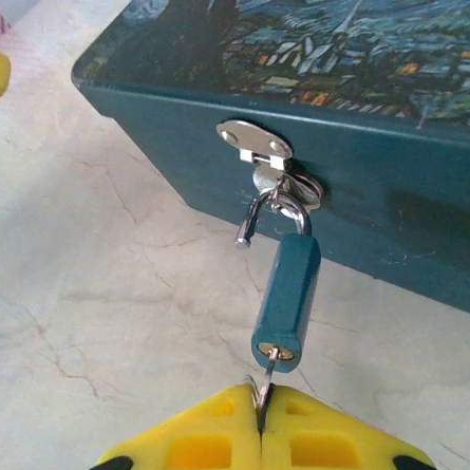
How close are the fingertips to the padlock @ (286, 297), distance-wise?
approximately 2.7 cm

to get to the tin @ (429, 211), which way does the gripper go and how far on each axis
right: 3.6 cm, up: 4.2 cm and forward: 1.6 cm

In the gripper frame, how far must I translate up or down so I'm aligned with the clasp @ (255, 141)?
up: 5.3 cm

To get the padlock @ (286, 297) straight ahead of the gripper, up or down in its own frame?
up

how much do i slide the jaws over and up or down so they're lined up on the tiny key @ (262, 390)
right: 0.0 cm and up: 1.0 cm

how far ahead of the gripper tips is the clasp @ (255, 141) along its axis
approximately 3.4 cm

